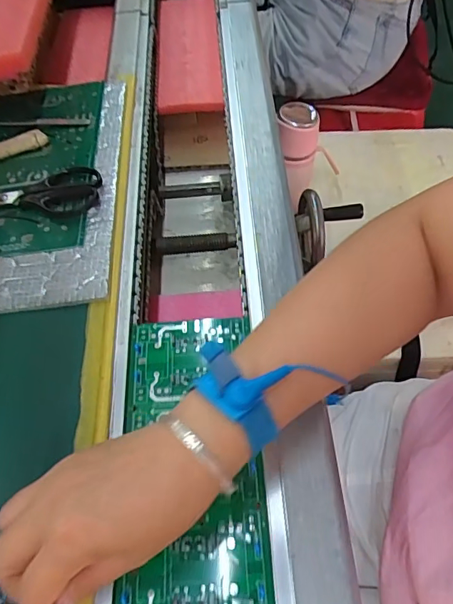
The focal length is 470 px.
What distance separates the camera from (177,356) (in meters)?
0.364

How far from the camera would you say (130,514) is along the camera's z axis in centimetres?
21.7

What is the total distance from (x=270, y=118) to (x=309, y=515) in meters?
0.396

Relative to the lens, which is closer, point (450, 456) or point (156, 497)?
point (156, 497)

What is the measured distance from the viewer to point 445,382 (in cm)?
42.9

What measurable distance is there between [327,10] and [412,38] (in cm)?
20.2

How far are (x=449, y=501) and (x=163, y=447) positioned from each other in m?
0.221

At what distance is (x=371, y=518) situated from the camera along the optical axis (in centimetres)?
42.7

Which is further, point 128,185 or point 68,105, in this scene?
point 68,105

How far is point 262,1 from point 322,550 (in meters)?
1.100

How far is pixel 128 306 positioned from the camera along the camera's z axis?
39.5cm

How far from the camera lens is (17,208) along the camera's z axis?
1.441 ft

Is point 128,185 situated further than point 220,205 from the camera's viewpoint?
No

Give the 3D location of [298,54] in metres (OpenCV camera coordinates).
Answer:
(0.135, -0.464, 0.918)

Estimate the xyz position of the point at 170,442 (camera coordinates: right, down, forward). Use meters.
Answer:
(-0.029, 0.072, 0.239)

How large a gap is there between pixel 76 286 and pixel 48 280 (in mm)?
26

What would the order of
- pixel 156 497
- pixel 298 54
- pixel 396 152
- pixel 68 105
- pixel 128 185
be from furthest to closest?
1. pixel 298 54
2. pixel 396 152
3. pixel 68 105
4. pixel 128 185
5. pixel 156 497

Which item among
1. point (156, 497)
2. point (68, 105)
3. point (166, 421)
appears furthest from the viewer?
point (68, 105)

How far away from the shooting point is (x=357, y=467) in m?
0.450

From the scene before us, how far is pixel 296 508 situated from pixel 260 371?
10.0cm

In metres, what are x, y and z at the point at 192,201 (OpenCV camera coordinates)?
(-0.043, -0.124, 0.593)

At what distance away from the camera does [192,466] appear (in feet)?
0.768

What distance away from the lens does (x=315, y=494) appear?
29.4cm
